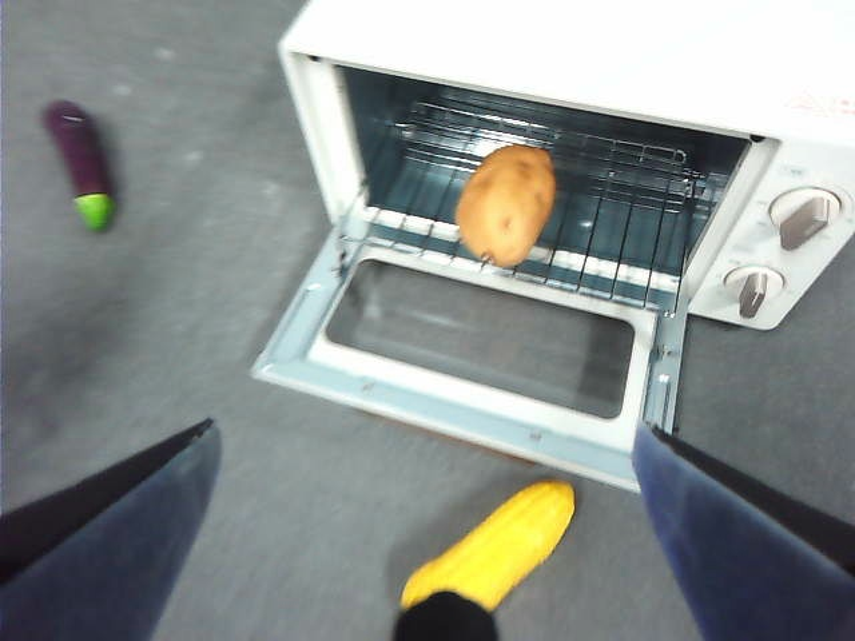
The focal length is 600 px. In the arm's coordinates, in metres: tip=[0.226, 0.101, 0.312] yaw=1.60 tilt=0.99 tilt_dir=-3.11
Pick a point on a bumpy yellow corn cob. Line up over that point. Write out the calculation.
Bumpy yellow corn cob: at (515, 540)
Spot straight below the gripper: (436, 623)
Gap right in the image ≈ 0.048 m
Gap up in the image ≈ 0.047 m
Image right, in the arm's axes = (cos(yaw), sin(yaw)) = (cos(1.60), sin(1.60)) = (-0.029, 1.000)
Image up, in the arm's axes = (-sin(yaw), cos(yaw)) = (-1.000, -0.029)
Move = gap right × image right + gap up × image up = 0.048 × (-0.029, 1.000) + 0.047 × (-1.000, -0.029) = (-0.048, 0.047) m
New position = tip + move = (0.226, 0.101) + (-0.048, 0.047) = (0.178, 0.148) m
Distance to move = √((-0.048)² + 0.047²) = 0.067 m
Lined up to begin with (within 0.02 m)? 0.067 ≥ 0.02, so no
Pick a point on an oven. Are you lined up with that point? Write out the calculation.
Oven: at (692, 207)
Spot straight below the gripper: (436, 623)
Gap right in the image ≈ 0.206 m
Gap up in the image ≈ 0.299 m
Image right, in the arm's axes = (cos(yaw), sin(yaw)) = (cos(1.60), sin(1.60)) = (-0.029, 1.000)
Image up, in the arm's axes = (-sin(yaw), cos(yaw)) = (-1.000, -0.029)
Move = gap right × image right + gap up × image up = 0.206 × (-0.029, 1.000) + 0.299 × (-1.000, -0.029) = (-0.305, 0.197) m
New position = tip + move = (0.226, 0.101) + (-0.305, 0.197) = (-0.079, 0.298) m
Distance to move = √((-0.305)² + 0.197²) = 0.363 m
Lined up (within 0.02 m)? 0.363 ≥ 0.02, so no
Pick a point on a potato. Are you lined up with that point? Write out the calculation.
Potato: at (509, 194)
Spot straight below the gripper: (436, 623)
Gap right in the image ≈ 0.047 m
Gap up in the image ≈ 0.237 m
Image right, in the arm's axes = (cos(yaw), sin(yaw)) = (cos(1.60), sin(1.60)) = (-0.029, 1.000)
Image up, in the arm's axes = (-sin(yaw), cos(yaw)) = (-1.000, -0.029)
Move = gap right × image right + gap up × image up = 0.047 × (-0.029, 1.000) + 0.237 × (-1.000, -0.029) = (-0.238, 0.040) m
New position = tip + move = (0.226, 0.101) + (-0.238, 0.040) = (-0.012, 0.141) m
Distance to move = √((-0.238)² + 0.040²) = 0.241 m
Lined up (within 0.02 m)? 0.241 ≥ 0.02, so no
